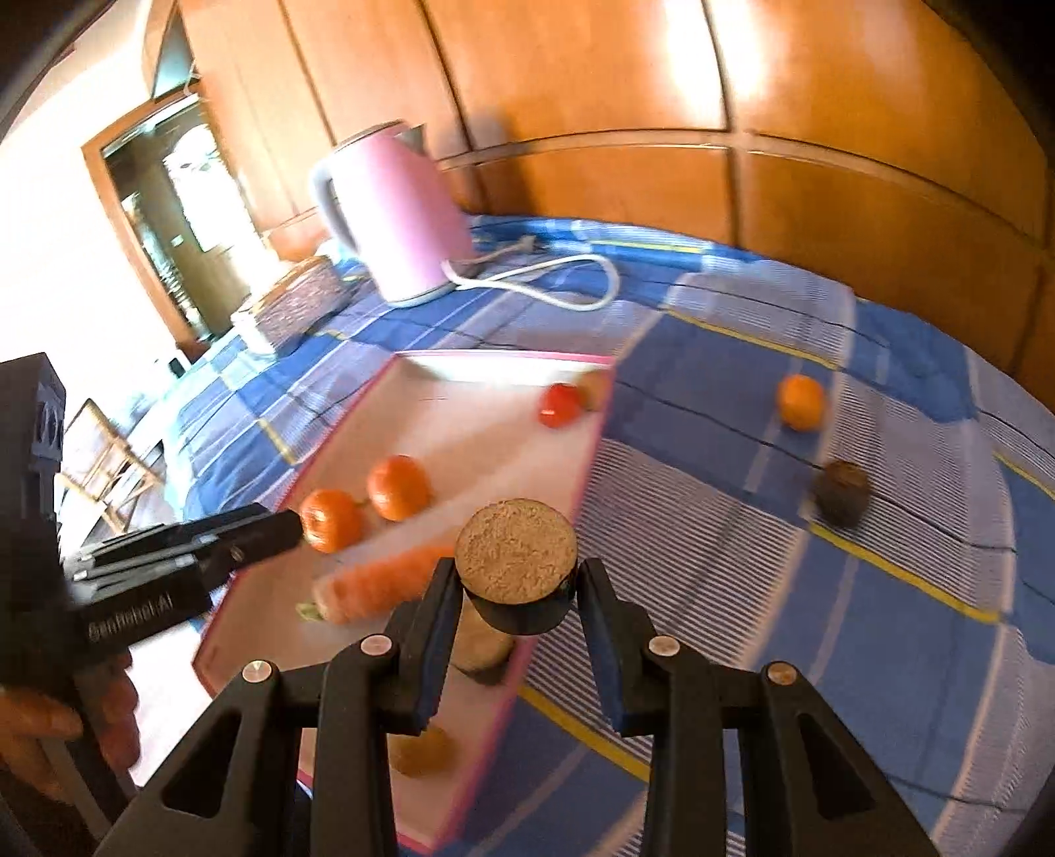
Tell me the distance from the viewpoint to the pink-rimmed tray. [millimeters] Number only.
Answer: 308
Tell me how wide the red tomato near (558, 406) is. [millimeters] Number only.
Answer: 27
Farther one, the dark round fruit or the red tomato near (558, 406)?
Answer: red tomato
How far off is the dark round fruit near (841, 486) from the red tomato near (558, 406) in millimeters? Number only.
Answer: 184
